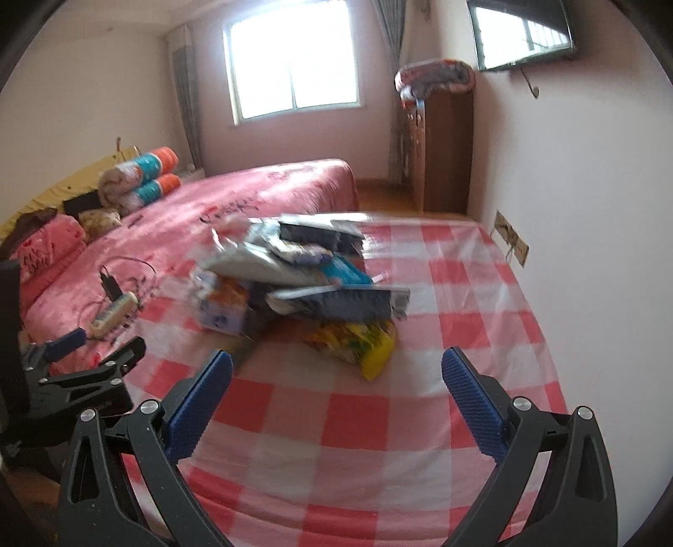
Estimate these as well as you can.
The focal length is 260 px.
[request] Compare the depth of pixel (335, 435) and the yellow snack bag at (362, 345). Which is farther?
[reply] The yellow snack bag at (362, 345) sits farther back.
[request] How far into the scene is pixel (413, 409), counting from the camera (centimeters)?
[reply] Depth: 20.8 centimeters.
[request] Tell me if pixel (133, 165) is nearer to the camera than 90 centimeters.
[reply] No
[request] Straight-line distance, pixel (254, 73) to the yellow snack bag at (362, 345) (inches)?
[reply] It's about 122.2 inches.
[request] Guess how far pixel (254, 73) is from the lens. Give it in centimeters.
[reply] The depth is 207.6 centimeters.
